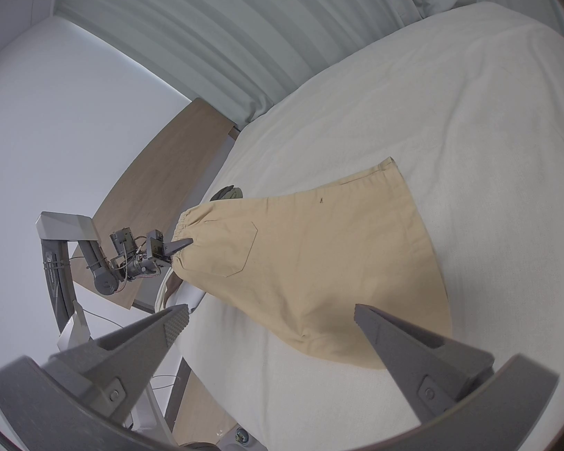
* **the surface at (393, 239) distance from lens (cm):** 20.7
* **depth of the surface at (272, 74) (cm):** 96.3
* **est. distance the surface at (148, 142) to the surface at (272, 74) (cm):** 93.9
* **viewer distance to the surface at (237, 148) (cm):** 109.3
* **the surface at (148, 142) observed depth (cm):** 91.0
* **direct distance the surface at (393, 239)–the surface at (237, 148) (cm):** 111.5
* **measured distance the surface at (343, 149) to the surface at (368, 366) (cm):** 38.3
